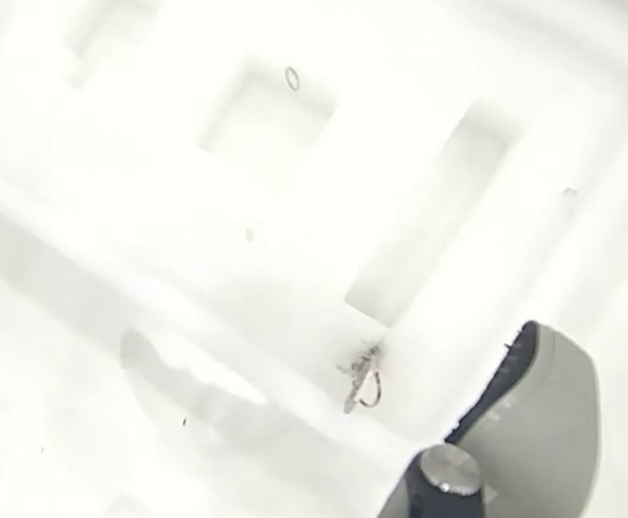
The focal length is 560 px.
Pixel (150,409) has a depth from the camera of 0.26 m.
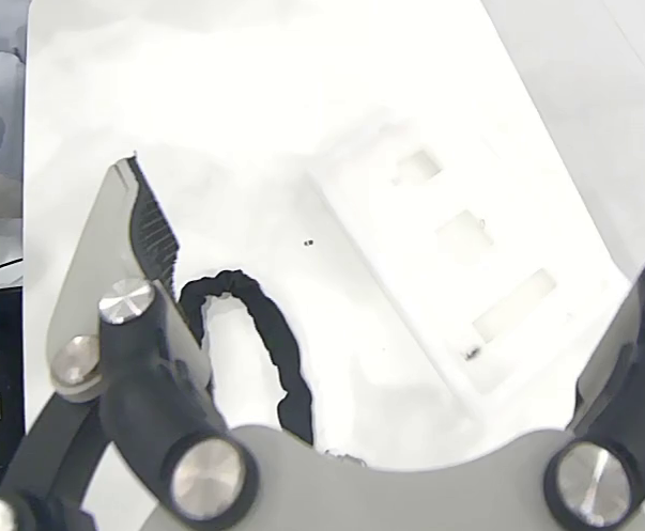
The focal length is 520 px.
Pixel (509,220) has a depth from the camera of 0.52 m.
